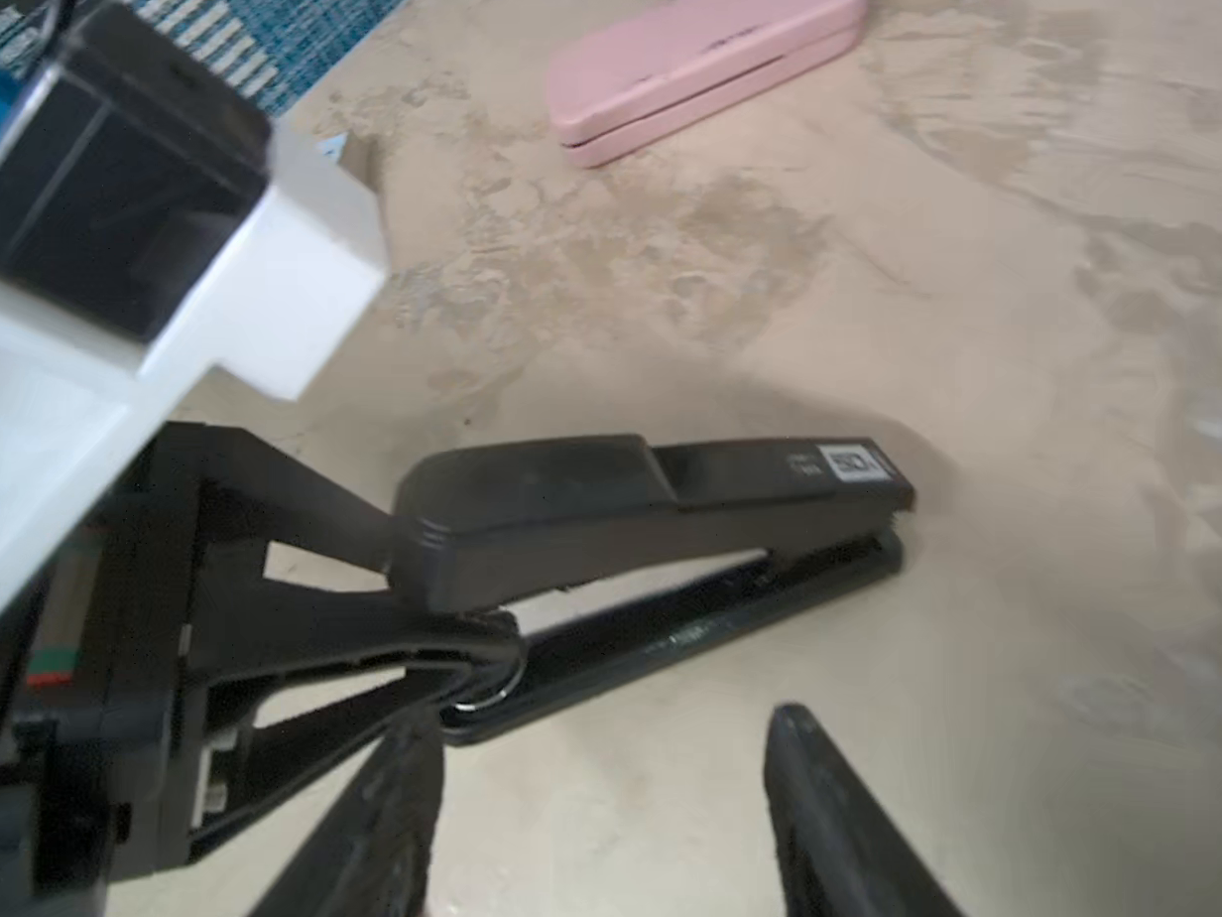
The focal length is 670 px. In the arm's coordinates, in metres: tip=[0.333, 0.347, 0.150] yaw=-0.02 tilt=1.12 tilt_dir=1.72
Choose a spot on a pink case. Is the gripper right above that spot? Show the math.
Pink case: pixel (756, 26)
Spot straight below the gripper: (740, 821)
Gap right in the image ≈ 0.053 m
Gap up in the image ≈ 0.303 m
Image right, in the arm's axes = (cos(yaw), sin(yaw)) = (cos(-0.02), sin(-0.02)) = (1.000, -0.020)
Image up, in the arm's axes = (-sin(yaw), cos(yaw)) = (0.020, 1.000)
Move = gap right × image right + gap up × image up = 0.053 × (1.000, -0.020) + 0.303 × (0.020, 1.000) = (0.059, 0.302) m
New position = tip + move = (0.333, 0.347) + (0.059, 0.302) = (0.392, 0.649) m
Distance to move = √(0.059² + 0.302²) = 0.308 m
Lined up (within 0.02 m)? 0.308 ≥ 0.02, so no
